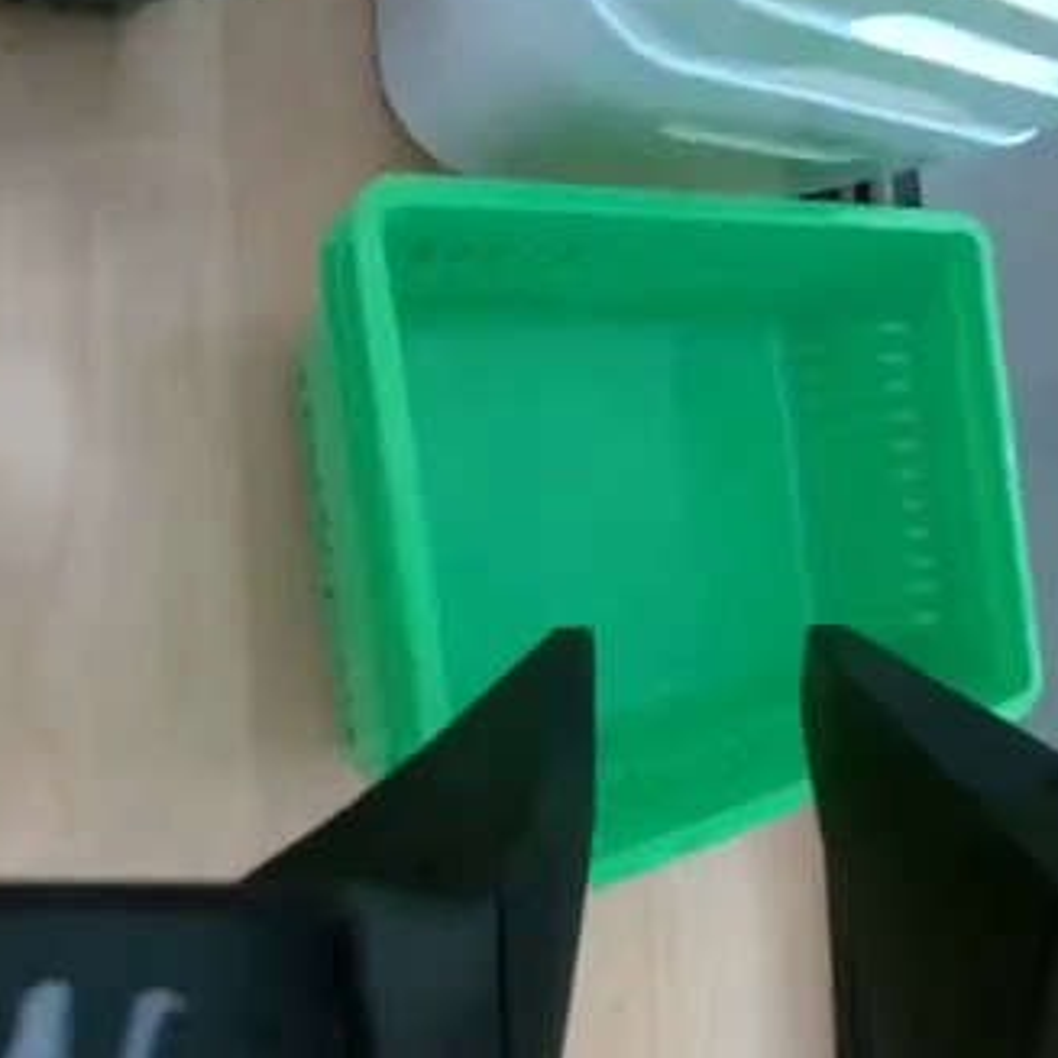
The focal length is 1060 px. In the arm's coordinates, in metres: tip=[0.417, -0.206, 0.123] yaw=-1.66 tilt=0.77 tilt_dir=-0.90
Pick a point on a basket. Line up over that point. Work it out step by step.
Basket: pixel (661, 396)
Where the gripper would land: (302, 656)
Error right in the picture ≈ 0.080 m
Error up in the picture ≈ 0.060 m
Picture right, in the arm's axes = (cos(yaw), sin(yaw)) = (cos(-1.66), sin(-1.66)) = (-0.089, -0.996)
Picture up, in the arm's axes = (-sin(yaw), cos(yaw)) = (0.996, -0.089)
Move = error right × picture right + error up × picture up = 0.080 × (-0.089, -0.996) + 0.060 × (0.996, -0.089) = (0.053, -0.085) m
Goal = tip + move = (0.417, -0.206) + (0.053, -0.085) = (0.470, -0.291) m
Distance to move = √(0.053² + (-0.085)²) = 0.100 m
Lined up already (within 0.02 m)? 0.100 ≥ 0.02, so no
